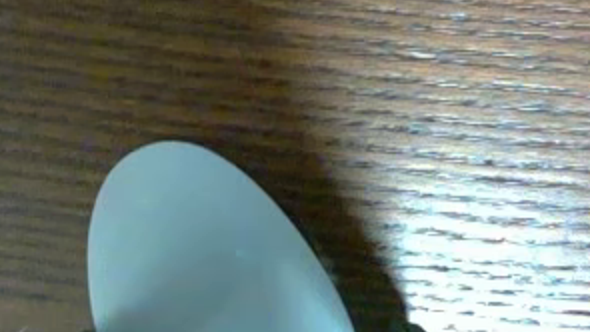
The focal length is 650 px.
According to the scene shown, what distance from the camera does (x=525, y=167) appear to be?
94 mm

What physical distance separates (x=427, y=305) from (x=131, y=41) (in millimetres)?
58

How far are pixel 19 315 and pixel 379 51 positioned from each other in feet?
0.210

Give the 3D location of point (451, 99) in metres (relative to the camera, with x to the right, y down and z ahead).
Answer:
(0.021, -0.009, 0.090)

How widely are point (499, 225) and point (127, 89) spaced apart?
0.183 ft

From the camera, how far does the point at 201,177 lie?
0.283 feet

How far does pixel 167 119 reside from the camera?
3.39 inches

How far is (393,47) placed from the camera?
0.283 ft

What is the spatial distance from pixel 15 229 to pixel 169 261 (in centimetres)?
2.3

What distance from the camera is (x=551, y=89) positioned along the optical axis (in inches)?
3.58

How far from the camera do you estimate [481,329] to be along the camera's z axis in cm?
10.2

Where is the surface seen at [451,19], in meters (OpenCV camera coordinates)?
(0.020, -0.019, 0.086)

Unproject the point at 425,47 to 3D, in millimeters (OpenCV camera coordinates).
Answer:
(17, -16, 87)

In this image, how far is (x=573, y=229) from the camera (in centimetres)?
9.8

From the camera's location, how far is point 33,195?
8.7 cm

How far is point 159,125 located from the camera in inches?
3.40
